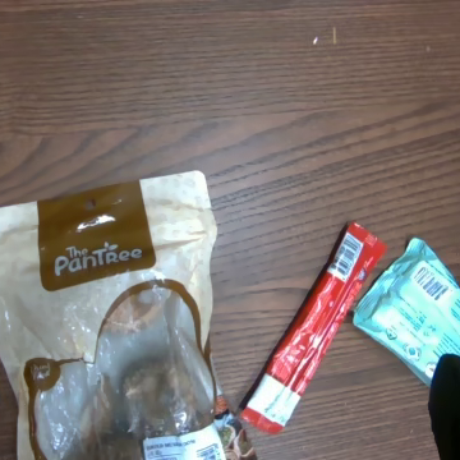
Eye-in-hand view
What's the minimum gripper opening that fits around the red stick sachet seen at x=300, y=350? (Unit: cm) Tell me briefly.
2.9 cm, roughly.
Camera-to-red stick sachet seen at x=300, y=350 range? (Unit: cm) Answer in a sentence.
The red stick sachet seen at x=300, y=350 sits about 28.7 cm away.
Please estimate the real-world length of the red stick sachet seen at x=300, y=350, taking its longest visible dimension. (Unit: cm) Tell me briefly.
Around 15.7 cm long.
How far apart are the red stick sachet seen at x=300, y=350 and the teal pack seen at x=417, y=313 in real space, point to point? (Unit: cm) Tell me briefly.
That's roughly 8.7 cm.
